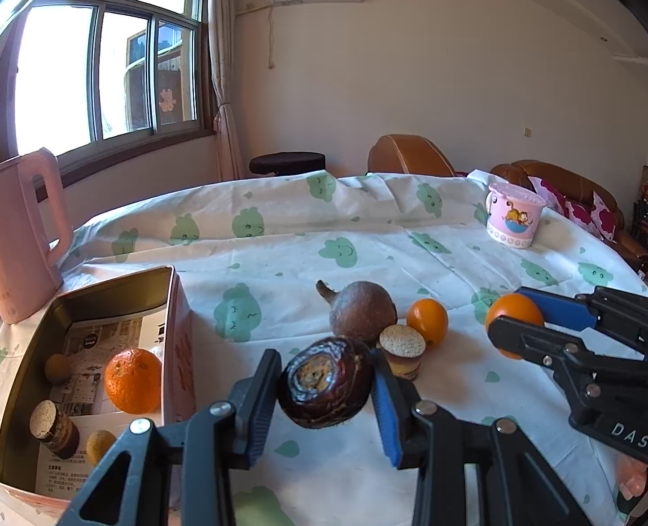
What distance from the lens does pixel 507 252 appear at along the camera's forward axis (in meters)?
0.34

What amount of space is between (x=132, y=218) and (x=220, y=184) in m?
0.15

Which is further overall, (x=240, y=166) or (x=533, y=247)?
(x=240, y=166)

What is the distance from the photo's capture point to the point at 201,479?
0.04m

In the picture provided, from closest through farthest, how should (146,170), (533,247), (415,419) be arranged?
1. (415,419)
2. (533,247)
3. (146,170)

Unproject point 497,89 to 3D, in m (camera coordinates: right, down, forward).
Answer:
(1.609, -1.677, 1.812)

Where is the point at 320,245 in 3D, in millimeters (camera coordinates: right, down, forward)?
(-4, -22, 339)

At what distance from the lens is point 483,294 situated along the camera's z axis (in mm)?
243

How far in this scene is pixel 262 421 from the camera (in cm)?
7.6

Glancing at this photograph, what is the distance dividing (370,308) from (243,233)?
243 mm

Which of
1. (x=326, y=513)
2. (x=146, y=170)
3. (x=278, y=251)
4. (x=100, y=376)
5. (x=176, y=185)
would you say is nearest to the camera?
(x=326, y=513)

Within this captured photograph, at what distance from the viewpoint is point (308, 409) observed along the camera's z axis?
0.09 meters

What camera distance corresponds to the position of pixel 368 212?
38.8 cm

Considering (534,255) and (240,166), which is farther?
(240,166)

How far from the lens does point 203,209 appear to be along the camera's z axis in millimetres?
356

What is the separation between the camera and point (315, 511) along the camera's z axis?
94 millimetres

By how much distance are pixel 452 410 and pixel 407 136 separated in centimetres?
156.4

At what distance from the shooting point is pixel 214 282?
0.869ft

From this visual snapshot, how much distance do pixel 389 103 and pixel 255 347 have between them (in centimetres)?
247.0

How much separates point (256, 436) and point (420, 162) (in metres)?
1.39

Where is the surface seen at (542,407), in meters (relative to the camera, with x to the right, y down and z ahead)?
(0.161, 0.100, 0.130)

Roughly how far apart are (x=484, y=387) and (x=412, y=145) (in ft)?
4.64

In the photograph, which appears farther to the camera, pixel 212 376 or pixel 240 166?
pixel 240 166
